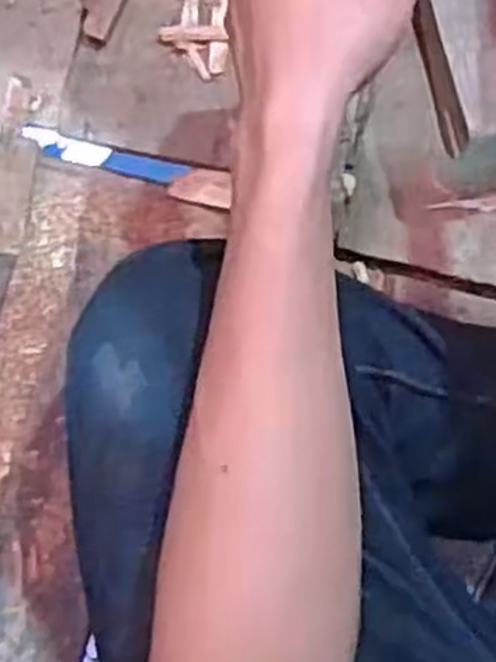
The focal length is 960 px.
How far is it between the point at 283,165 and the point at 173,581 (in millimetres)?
163

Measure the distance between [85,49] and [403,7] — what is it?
0.923 ft

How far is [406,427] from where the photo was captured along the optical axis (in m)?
0.448

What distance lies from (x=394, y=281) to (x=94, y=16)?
0.827ft

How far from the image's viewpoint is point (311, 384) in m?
0.372

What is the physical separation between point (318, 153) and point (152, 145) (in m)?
0.256

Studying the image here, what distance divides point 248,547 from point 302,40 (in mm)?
193

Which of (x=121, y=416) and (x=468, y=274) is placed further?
(x=468, y=274)

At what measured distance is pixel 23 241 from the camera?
1.959 feet

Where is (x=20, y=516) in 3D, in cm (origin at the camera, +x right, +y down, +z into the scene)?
(-14.2, 11.4, 60.9)

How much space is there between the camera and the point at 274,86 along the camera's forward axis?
14.37 inches

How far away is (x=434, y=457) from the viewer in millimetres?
455

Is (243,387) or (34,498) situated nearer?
(243,387)

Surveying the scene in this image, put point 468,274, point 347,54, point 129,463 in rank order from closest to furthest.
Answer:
point 347,54, point 129,463, point 468,274

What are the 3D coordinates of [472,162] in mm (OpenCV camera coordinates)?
(136, -102, 575)

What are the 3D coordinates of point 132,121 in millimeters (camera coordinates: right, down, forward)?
(-73, -132, 595)

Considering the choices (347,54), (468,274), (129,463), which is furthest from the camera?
(468,274)

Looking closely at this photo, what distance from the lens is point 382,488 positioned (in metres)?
0.443

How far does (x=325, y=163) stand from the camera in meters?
0.366

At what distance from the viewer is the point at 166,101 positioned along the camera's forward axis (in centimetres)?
59.4

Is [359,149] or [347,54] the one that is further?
[359,149]

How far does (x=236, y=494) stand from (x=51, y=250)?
29.0cm

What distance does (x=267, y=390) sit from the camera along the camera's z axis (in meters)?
0.366
